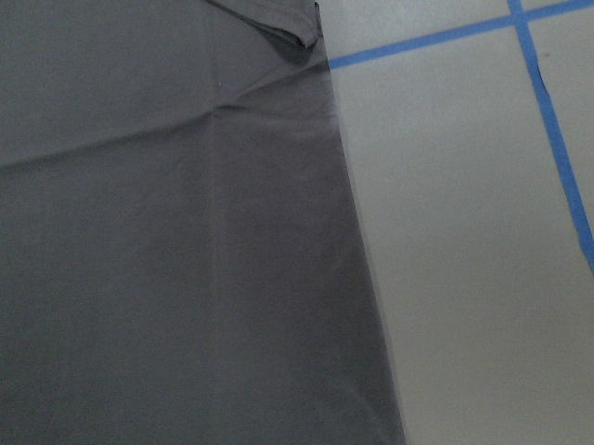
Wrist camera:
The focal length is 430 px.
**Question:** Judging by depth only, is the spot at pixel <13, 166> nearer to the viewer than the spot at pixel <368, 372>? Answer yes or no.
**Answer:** no

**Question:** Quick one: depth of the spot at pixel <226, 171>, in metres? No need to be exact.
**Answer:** 0.37

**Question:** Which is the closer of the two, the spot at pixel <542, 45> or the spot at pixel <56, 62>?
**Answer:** spot at pixel <542, 45>

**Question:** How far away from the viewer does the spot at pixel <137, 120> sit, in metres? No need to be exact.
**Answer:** 0.39

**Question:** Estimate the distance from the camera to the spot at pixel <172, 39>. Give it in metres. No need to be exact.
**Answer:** 0.41

